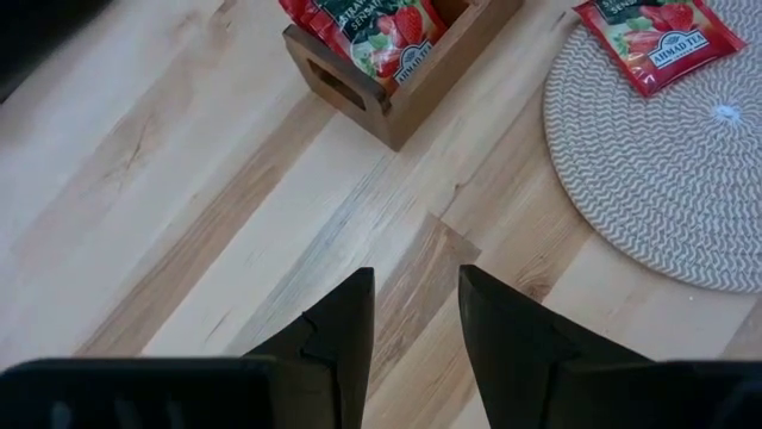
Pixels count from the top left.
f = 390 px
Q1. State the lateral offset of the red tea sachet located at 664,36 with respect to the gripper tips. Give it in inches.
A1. right 6.2in

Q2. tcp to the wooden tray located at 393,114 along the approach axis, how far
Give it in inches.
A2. 4.6in

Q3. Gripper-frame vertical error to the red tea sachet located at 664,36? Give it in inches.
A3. up 3.1in

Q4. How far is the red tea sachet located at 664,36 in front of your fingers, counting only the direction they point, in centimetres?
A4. 15.4cm

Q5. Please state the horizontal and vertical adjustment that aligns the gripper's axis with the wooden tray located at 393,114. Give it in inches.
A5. left 0.2in, then up 1.4in

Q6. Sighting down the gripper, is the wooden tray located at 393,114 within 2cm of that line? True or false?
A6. false

